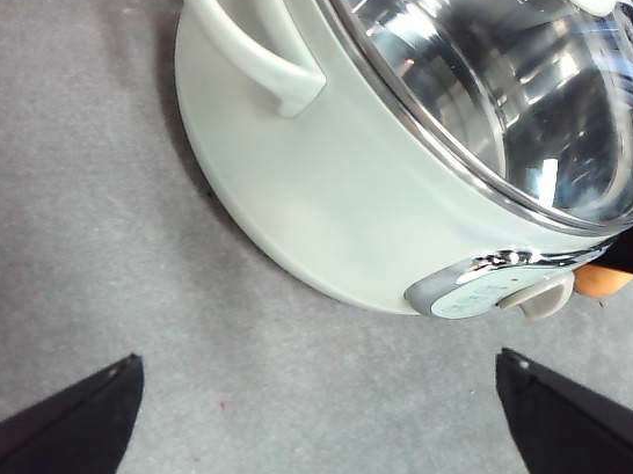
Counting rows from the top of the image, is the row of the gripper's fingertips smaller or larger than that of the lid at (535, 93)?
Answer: Larger.
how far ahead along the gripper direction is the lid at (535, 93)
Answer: 233 millimeters.
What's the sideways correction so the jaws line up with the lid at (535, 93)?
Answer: Right 134 millimeters.
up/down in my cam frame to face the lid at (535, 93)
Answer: Up.
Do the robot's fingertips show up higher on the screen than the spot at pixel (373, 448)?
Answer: Yes.
